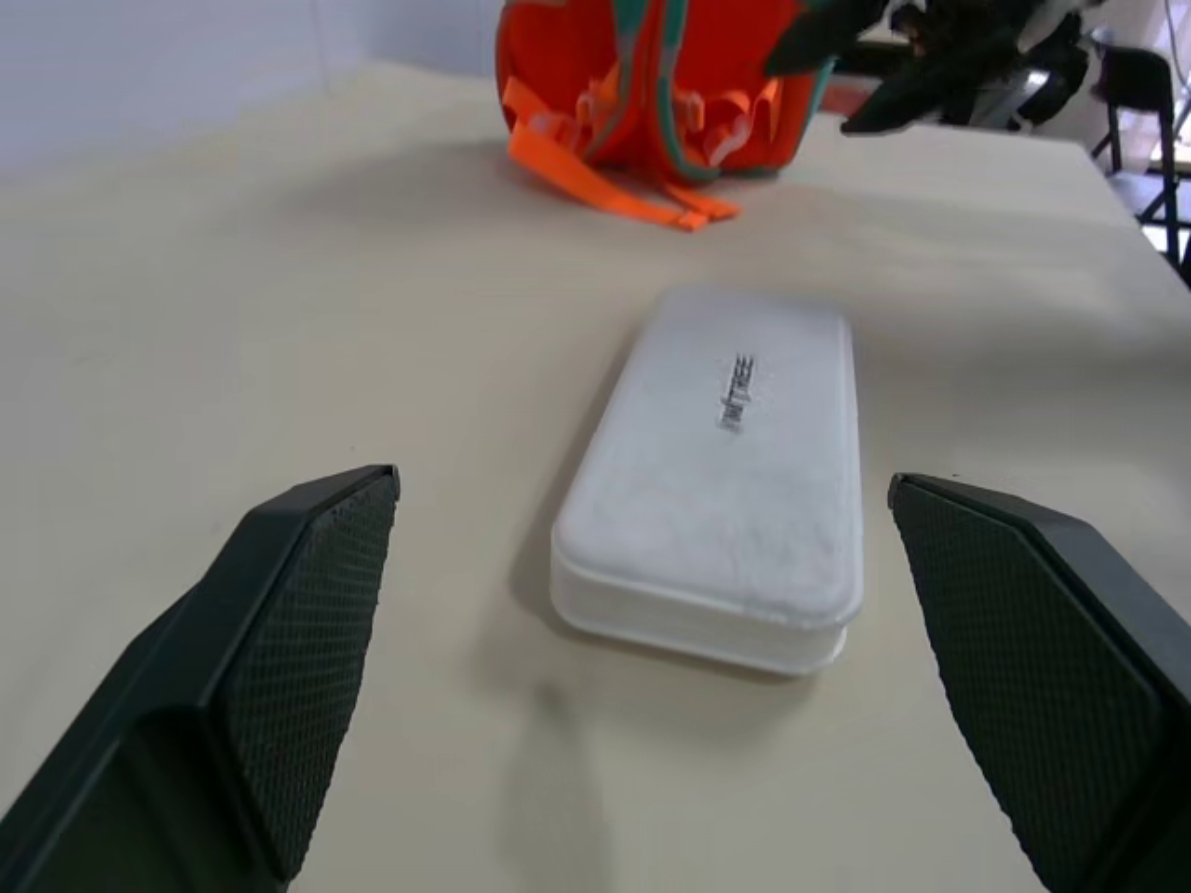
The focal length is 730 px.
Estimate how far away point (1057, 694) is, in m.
0.067
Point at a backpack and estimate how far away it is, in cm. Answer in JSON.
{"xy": [652, 84], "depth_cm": 43.9}
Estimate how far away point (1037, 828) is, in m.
0.070
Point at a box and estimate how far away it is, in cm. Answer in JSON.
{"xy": [736, 466], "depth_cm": 21.1}
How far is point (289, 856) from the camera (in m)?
0.067
